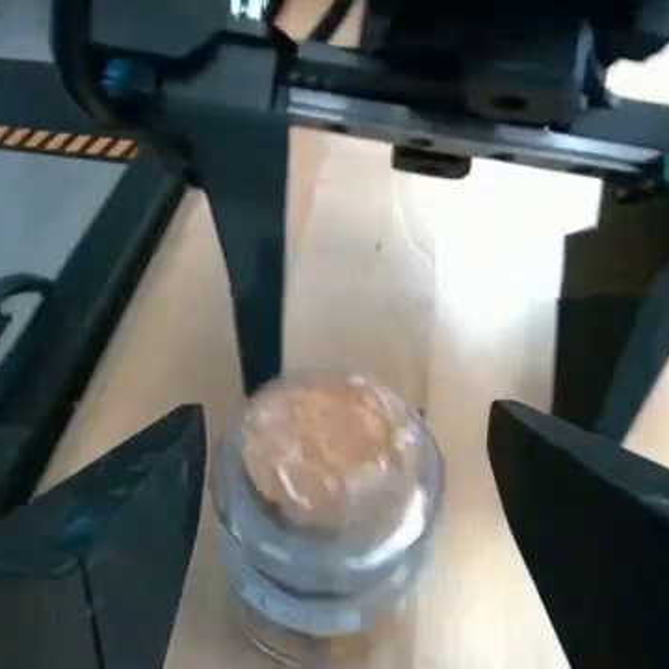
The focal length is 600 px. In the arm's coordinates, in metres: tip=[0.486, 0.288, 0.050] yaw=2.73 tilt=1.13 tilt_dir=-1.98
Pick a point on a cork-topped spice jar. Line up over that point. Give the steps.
Cork-topped spice jar: at (324, 487)
Going straight down, the gripper lands at: (342, 435)
Error right in the image ~ -0.004 m
Error up in the image ~ -0.017 m
Image right, in the arm's axes = (cos(yaw), sin(yaw)) = (cos(2.73), sin(2.73)) = (-0.916, 0.400)
Image up, in the arm's axes = (-sin(yaw), cos(yaw)) = (-0.400, -0.916)
Move = error right * image right + error up * image up = -0.004 * (-0.916, 0.400) + (-0.017) * (-0.400, -0.916) = (0.010, 0.014) m
Goal = tip + move = (0.486, 0.288) + (0.010, 0.014) = (0.496, 0.302) m
Length of the move = sqrt(0.010**2 + 0.014**2) = 0.017 m
Lined up before the move (within 0.02 m)? 0.017 < 0.02, so yes
